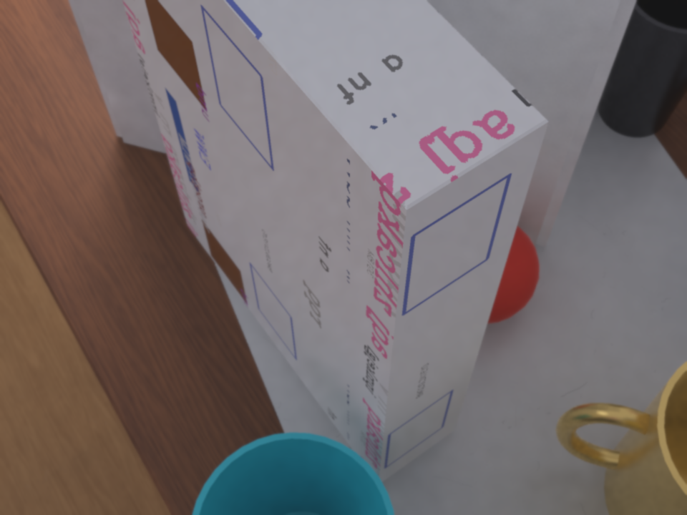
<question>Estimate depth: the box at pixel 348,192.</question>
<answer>roughly 303 millimeters</answer>
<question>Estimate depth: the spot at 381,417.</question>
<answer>roughly 429 millimeters</answer>
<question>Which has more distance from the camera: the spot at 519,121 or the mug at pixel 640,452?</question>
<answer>the mug at pixel 640,452</answer>
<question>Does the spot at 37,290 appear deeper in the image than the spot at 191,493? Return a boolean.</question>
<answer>true</answer>
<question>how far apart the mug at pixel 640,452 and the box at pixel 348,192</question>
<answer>roughly 233 millimeters</answer>
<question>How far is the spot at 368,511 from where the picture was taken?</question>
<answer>roughly 455 millimeters</answer>
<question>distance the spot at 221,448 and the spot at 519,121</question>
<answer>roughly 310 millimeters</answer>
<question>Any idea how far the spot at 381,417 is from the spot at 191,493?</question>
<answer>roughly 144 millimeters</answer>
